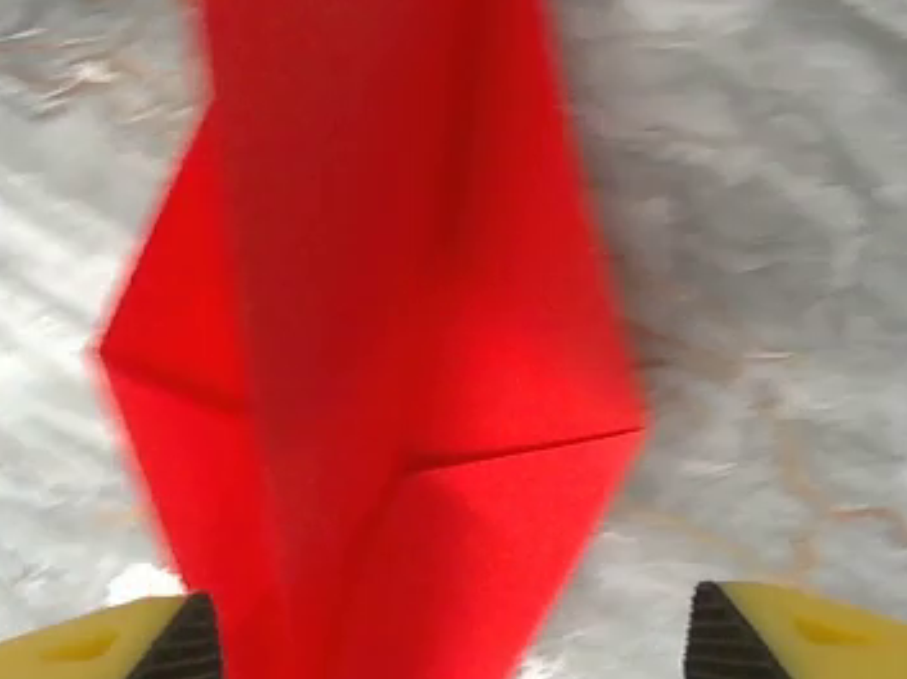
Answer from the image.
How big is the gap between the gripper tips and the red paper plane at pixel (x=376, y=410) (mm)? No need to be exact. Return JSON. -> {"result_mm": 75}
